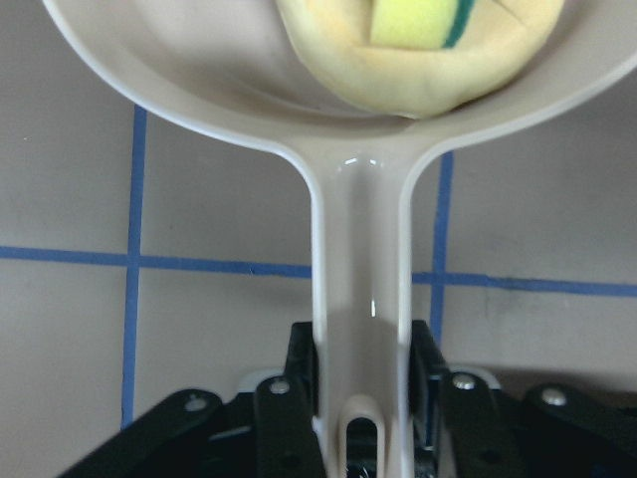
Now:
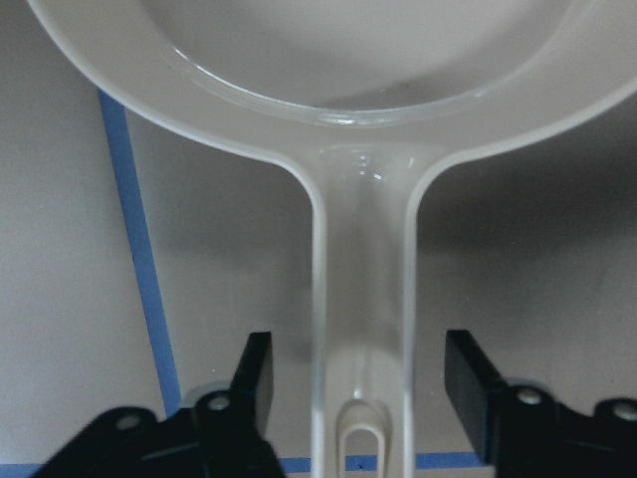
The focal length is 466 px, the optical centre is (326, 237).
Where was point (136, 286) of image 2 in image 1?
[131, 125]
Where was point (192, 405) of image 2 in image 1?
on the gripper
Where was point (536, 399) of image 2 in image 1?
on the gripper
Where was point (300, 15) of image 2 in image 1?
out of view
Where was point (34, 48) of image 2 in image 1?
out of view
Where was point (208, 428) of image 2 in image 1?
on the gripper
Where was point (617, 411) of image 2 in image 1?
on the gripper
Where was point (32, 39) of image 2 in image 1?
out of view
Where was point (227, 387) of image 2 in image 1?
on the gripper
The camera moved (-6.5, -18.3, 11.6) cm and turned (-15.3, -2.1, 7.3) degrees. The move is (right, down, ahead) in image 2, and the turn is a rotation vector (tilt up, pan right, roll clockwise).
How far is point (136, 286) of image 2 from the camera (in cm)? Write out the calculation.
Same point in image 1: (131, 125)
Lens distortion: small
With the camera's turn undone = (131, 125) rotated by (15.3, 2.1, -7.3) degrees = (111, 13)
Shift in y = 13 - 286 = -273 px
Pixels from centre = 13 - 237 = -224 px
Depth = (focal length * move down - pixels from centre * move ahead) / shift = (466 * (-18.3) - (-224) * 11.6) / (-273) = (-8527.8 - (-2598.4)) / (-273) = -5929.4 / (-273) = 21.7 cm
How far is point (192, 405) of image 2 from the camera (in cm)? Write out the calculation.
Same point in image 1: it moves with the camera, so can't triangulate
Depth by eye ≈ 10.6 cm
